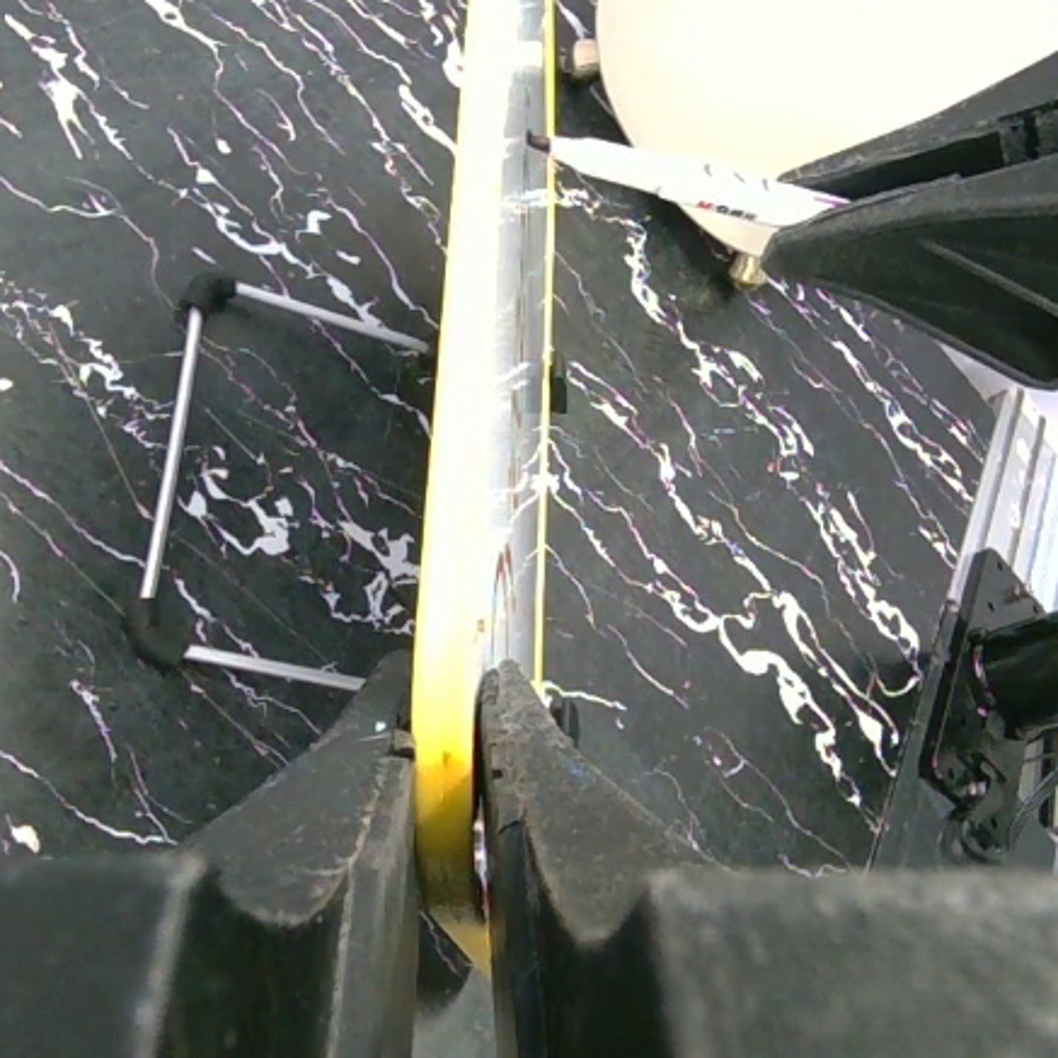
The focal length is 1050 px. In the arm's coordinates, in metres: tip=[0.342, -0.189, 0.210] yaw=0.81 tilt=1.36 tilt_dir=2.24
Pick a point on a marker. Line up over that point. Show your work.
Marker: pixel (700, 185)
Where the gripper would land: (58, 859)
Offset right in the picture ≈ 0.073 m
Offset up in the picture ≈ 0.139 m
Picture right, in the arm's axes = (cos(yaw), sin(yaw)) = (cos(0.81), sin(0.81)) = (0.689, 0.724)
Picture up, in the arm's axes = (-sin(yaw), cos(yaw)) = (-0.724, 0.689)
Move = offset right × picture right + offset up × picture up = 0.073 × (0.689, 0.724) + 0.139 × (-0.724, 0.689) = (-0.050, 0.149) m
New position = tip + move = (0.342, -0.189) + (-0.050, 0.149) = (0.292, -0.040) m
Length of the move = √((-0.050)² + 0.149²) = 0.157 m
Lined up before moving (within 0.02 m)? 0.157 ≥ 0.02, so no
